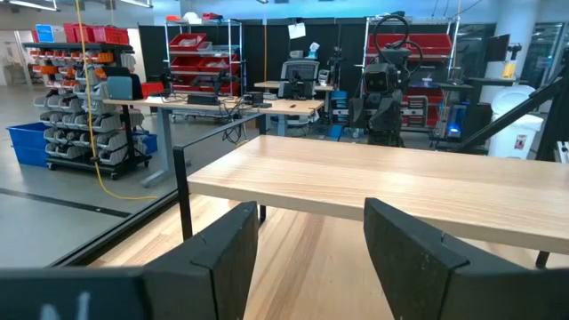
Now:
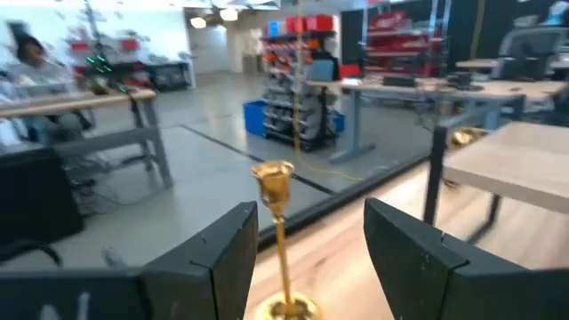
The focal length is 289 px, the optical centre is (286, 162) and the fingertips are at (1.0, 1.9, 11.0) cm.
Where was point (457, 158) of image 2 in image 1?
[201, 170]
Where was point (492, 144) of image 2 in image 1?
[237, 155]
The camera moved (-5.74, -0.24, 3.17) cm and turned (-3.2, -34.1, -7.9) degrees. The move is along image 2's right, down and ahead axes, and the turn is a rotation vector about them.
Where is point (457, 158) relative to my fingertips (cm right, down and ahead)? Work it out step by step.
Match in image 1: (201, 170)
Lens distortion: small
With the camera's turn undone = (201, 170) rotated by (3.2, 34.1, 7.9) degrees = (379, 154)
Parallax in x = 379 - 457 = -78 px
Pixels from centre = 379 - 286 = 93 px
Depth = (focal length · move right - pixels from centre · move ahead) / parallax = (289 · (-5.74) - 93 · 3.17) / (-78) = (-1658.86 - 294.81) / (-78) = -1953.67 / (-78) = 25.0 cm
Right of the camera ≈ 14.9 cm
Down from the camera ≈ -0.3 cm
From the fingertips = (right, down, depth) - fingertips = (14.9, -0.3, 25.0) - (1.0, 1.9, 11.0) = (13.9, -2.2, 14.0) cm
Between the fingers? no
